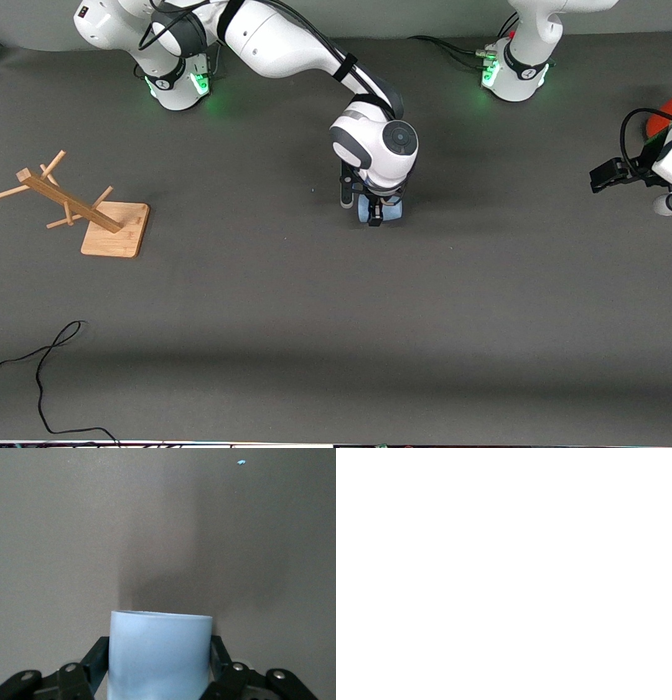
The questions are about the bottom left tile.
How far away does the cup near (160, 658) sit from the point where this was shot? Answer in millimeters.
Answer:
About 116 millimeters.
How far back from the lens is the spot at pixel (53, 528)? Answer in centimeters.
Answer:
About 19.5 centimeters.
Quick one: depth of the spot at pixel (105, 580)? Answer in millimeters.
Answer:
About 195 millimeters.
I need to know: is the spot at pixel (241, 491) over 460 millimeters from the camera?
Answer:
No.
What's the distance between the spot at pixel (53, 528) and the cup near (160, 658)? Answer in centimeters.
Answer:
About 16.3 centimeters.
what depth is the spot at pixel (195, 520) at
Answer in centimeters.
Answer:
About 19.5 centimeters.
